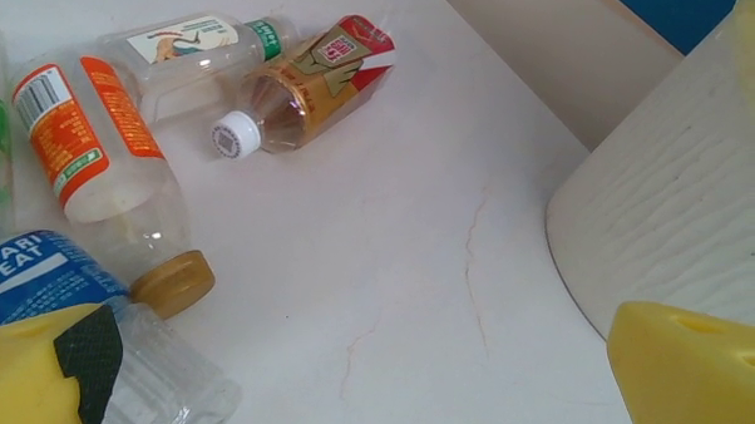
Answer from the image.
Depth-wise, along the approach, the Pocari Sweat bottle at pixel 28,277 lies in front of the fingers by 8.1cm.
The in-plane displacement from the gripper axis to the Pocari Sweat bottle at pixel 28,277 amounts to 13.1cm to the left and 5.9cm down.
